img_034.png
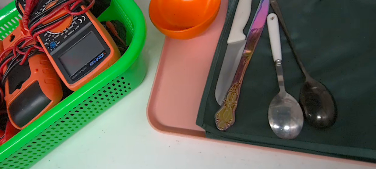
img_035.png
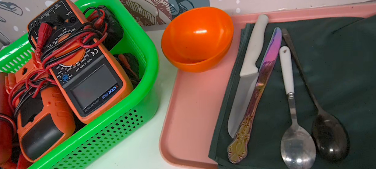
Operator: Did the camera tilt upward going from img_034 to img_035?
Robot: yes
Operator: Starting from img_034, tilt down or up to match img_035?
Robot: up
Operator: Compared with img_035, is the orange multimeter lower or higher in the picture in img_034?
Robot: higher
